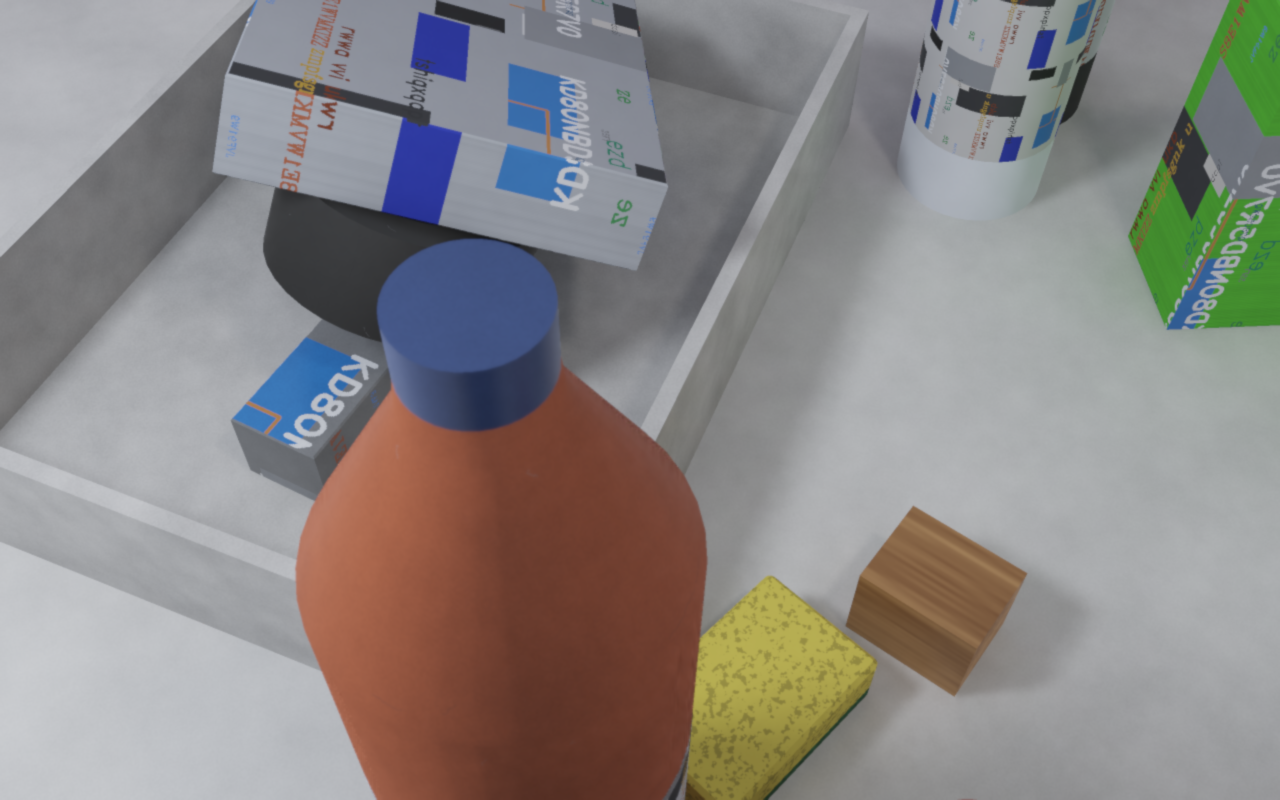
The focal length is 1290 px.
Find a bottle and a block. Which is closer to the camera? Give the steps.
Bottle: pixel (503, 559), depth ≈ 23.3 cm
Block: pixel (933, 599), depth ≈ 48.7 cm
Depths: 23.3 < 48.7
Closer to the camera: bottle
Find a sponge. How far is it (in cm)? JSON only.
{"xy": [768, 693], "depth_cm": 47.7}
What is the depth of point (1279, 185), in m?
0.552
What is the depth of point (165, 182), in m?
0.635
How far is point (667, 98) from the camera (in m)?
0.726
